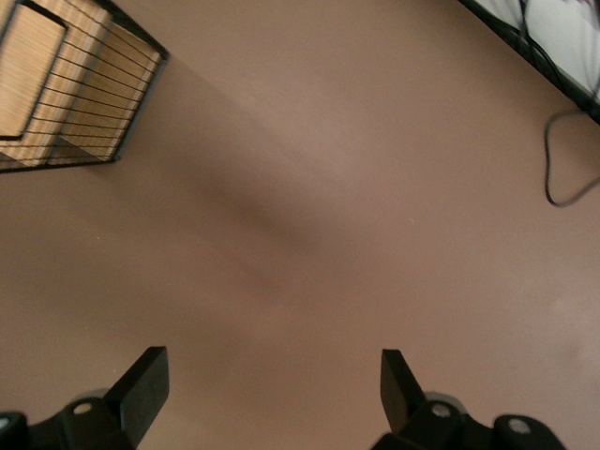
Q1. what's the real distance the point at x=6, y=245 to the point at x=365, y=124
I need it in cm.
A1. 51.1 cm

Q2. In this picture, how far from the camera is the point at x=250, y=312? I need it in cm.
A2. 52.9 cm

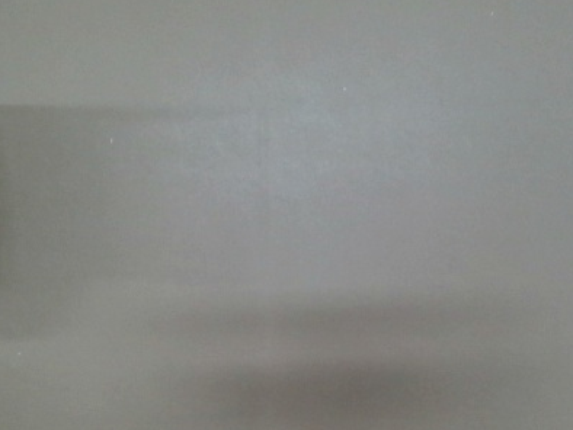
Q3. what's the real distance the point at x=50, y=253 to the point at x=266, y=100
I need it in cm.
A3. 27.2 cm

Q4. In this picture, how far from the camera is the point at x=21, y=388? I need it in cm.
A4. 58.5 cm

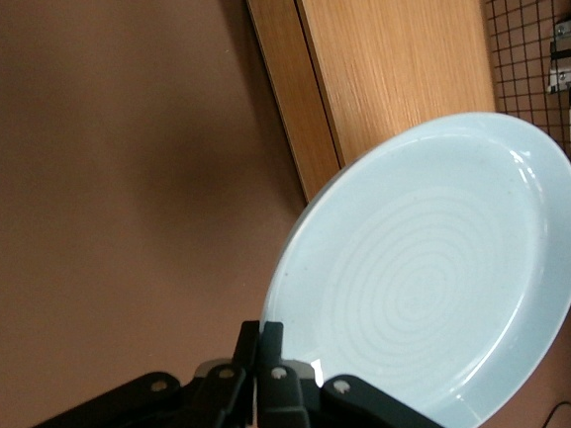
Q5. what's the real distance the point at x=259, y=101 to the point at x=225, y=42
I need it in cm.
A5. 7.1 cm

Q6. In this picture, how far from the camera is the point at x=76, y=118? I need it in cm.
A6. 38.6 cm

